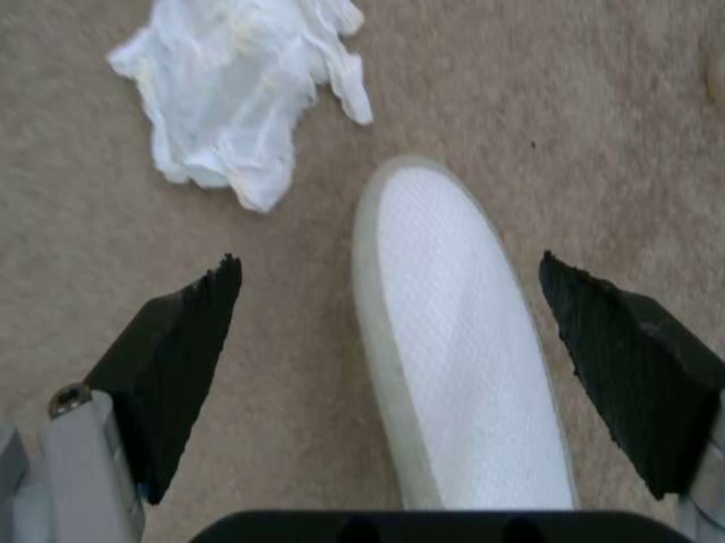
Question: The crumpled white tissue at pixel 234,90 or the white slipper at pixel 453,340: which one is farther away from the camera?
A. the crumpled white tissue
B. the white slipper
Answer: A. the crumpled white tissue

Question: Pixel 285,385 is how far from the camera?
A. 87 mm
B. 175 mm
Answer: B. 175 mm

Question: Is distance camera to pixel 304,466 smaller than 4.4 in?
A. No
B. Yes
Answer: A. No

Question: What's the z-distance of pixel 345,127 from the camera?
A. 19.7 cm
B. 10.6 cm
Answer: A. 19.7 cm

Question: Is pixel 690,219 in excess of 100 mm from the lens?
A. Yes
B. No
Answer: A. Yes

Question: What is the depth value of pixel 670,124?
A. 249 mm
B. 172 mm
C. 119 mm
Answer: A. 249 mm

